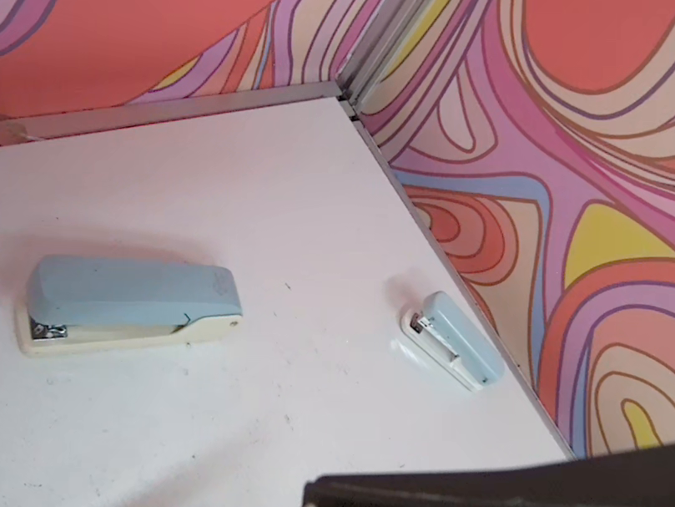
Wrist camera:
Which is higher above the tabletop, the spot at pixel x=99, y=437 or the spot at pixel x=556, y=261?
spot at pixel x=556, y=261
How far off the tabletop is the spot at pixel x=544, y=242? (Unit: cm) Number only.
7.2
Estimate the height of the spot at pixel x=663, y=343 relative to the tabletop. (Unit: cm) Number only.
11.7
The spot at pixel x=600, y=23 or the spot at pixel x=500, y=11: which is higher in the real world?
spot at pixel x=600, y=23
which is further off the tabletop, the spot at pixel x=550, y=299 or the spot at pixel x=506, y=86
spot at pixel x=506, y=86
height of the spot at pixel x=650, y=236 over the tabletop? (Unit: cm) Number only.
16.4
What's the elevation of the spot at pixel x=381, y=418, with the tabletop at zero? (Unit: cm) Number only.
0.0
